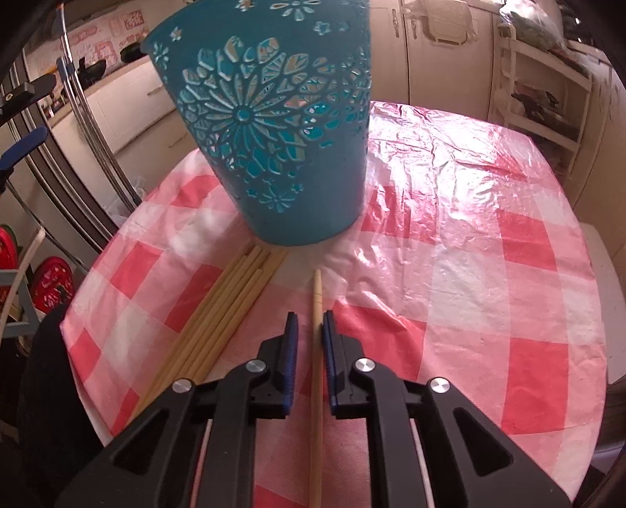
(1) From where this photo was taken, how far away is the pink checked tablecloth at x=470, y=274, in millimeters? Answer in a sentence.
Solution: Looking through the camera, the pink checked tablecloth at x=470, y=274 is about 129 millimeters away.
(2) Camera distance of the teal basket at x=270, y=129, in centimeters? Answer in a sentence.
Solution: In camera coordinates, the teal basket at x=270, y=129 has a depth of 9.4 centimeters.
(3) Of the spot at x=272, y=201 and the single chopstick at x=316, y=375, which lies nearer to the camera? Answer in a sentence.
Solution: Of the spot at x=272, y=201 and the single chopstick at x=316, y=375, the shallower in depth is the single chopstick at x=316, y=375.
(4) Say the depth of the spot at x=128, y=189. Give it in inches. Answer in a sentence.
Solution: In this image, the depth of the spot at x=128, y=189 is roughly 19.5 inches.
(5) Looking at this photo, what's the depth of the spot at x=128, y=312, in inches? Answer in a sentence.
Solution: In this image, the depth of the spot at x=128, y=312 is roughly 6.1 inches.
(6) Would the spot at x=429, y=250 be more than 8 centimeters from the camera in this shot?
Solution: yep
